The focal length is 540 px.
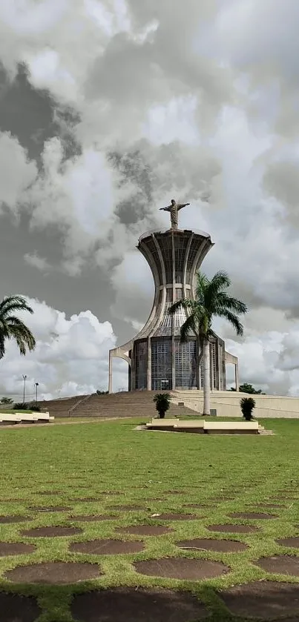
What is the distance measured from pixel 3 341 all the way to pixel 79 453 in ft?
75.3

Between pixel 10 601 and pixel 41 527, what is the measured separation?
76.3 inches

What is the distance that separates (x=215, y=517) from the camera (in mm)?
5531

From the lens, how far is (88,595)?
3211 mm

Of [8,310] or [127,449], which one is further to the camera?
[8,310]

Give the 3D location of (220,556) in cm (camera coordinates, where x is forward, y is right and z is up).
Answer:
(405, 54, -185)

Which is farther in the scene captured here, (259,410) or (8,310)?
(259,410)

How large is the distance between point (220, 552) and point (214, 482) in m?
4.02

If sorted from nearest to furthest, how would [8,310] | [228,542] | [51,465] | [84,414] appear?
[228,542], [51,465], [8,310], [84,414]

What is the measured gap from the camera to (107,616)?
2.94m

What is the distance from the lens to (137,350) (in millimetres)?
72562

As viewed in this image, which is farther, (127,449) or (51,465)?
(127,449)

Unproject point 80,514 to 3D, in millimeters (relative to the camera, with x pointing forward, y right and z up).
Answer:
(5578, -714, -2112)

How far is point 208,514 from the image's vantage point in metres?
5.67

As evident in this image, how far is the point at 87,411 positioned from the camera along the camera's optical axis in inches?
1863

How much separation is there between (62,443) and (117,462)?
571 cm

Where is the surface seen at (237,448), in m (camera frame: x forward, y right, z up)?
(15.05, 2.47, -3.85)

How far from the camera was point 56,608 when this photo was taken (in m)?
2.98

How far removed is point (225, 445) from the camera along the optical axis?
54.4ft

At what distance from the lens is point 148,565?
3.81 meters

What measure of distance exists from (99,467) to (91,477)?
1476mm

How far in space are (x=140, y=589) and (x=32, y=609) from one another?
26.6 inches

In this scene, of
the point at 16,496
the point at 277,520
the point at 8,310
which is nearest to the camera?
the point at 277,520
